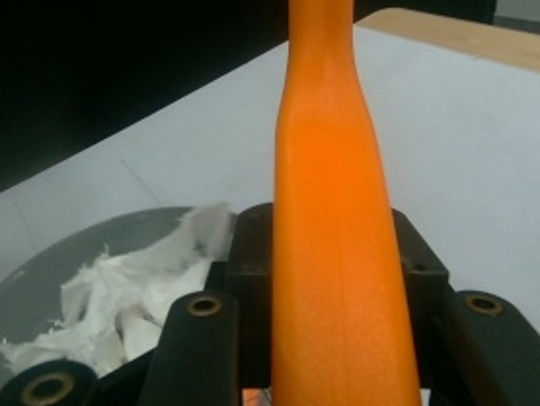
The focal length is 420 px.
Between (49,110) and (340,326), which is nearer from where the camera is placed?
(340,326)

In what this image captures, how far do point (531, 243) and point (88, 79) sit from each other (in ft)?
1.492

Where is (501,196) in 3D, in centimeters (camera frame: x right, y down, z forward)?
(14.5, -0.4, 26.0)

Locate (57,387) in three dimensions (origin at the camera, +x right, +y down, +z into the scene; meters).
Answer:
(-0.030, 0.026, 0.060)

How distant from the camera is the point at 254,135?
1.173 feet

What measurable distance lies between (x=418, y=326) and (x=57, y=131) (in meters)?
0.495

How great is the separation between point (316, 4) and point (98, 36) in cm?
42.8

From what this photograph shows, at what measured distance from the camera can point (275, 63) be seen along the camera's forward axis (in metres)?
0.443

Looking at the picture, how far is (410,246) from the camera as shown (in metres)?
0.088

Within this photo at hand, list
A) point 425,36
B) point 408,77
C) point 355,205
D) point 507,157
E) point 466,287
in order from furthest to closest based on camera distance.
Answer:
point 425,36 > point 408,77 > point 507,157 > point 466,287 > point 355,205

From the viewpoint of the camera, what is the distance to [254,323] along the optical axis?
79 millimetres

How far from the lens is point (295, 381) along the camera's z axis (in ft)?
0.220

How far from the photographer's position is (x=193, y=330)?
0.217 feet

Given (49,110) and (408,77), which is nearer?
(408,77)

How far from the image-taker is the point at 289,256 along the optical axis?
0.079m

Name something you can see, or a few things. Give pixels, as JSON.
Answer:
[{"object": "grey pan", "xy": [14, 313]}]

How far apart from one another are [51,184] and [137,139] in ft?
0.270

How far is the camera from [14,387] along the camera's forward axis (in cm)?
5.8
